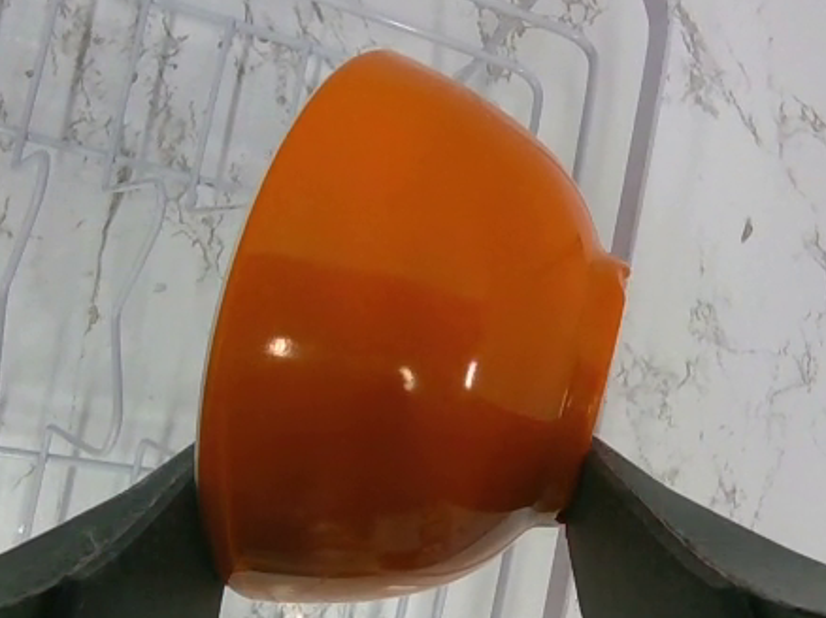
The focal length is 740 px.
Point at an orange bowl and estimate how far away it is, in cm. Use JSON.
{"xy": [421, 306], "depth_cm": 11.2}
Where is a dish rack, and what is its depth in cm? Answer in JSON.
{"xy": [61, 83], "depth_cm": 28.0}
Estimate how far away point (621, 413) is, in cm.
34.6
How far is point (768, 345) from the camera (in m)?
0.37
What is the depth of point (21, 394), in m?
0.28
